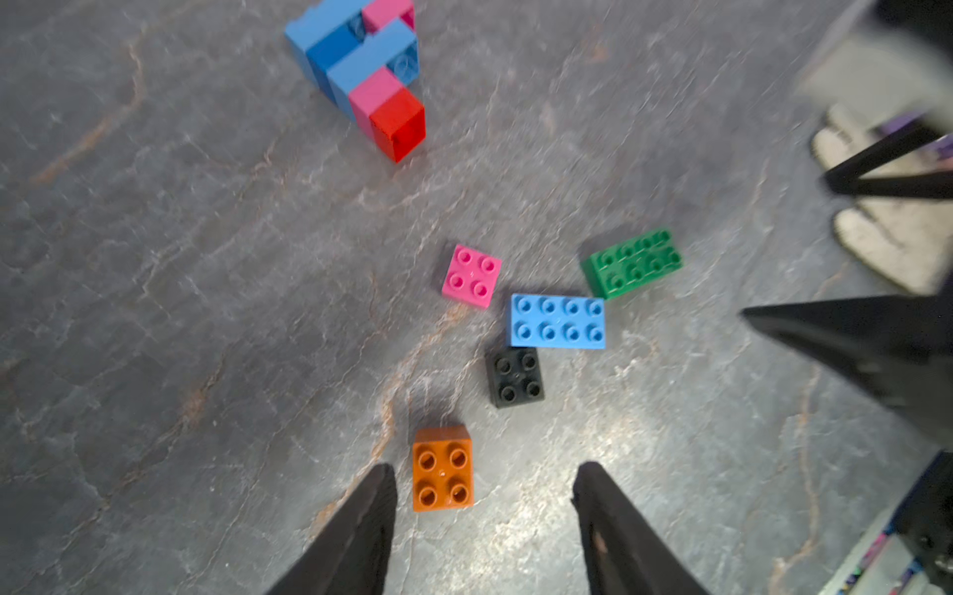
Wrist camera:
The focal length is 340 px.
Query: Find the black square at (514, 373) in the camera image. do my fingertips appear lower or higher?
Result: lower
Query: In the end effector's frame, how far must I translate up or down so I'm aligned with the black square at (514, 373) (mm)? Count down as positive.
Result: 50
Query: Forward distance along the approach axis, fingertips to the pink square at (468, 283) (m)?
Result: 0.134
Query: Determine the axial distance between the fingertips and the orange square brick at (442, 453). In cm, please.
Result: 6.2
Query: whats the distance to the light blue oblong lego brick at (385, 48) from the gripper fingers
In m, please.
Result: 0.248
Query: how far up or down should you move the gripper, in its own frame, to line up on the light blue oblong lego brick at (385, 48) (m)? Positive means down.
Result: -0.124
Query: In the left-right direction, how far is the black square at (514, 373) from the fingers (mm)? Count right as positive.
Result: 21
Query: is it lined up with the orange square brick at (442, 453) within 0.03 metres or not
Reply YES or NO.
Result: NO
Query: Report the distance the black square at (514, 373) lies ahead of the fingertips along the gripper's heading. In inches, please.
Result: 4.1
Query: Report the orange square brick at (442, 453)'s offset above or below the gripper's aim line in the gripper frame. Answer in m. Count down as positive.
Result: 0.065
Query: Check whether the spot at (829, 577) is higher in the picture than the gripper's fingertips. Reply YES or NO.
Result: NO
